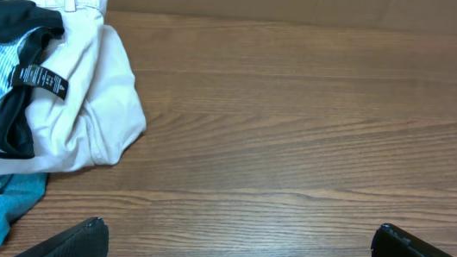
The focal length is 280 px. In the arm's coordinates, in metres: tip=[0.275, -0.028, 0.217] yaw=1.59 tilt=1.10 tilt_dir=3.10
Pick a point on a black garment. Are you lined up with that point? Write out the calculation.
Black garment: pixel (1, 20)
Where the gripper would land, going straight down: below the picture
Gap right in the picture ≈ -0.257 m
Gap up in the picture ≈ 0.251 m
Picture right, in the arm's axes = (cos(yaw), sin(yaw)) = (cos(1.59), sin(1.59)) = (-0.019, 1.000)
Picture up, in the arm's axes = (-sin(yaw), cos(yaw)) = (-1.000, -0.019)
Move = gap right × picture right + gap up × picture up = -0.257 × (-0.019, 1.000) + 0.251 × (-1.000, -0.019) = (-0.246, -0.262) m
Target = tip + move = (0.275, -0.028) + (-0.246, -0.262) = (0.029, -0.290) m
Distance to move = √((-0.246)² + (-0.262)²) = 0.359 m
Lined up (within 0.02 m)? 0.359 ≥ 0.02, so no
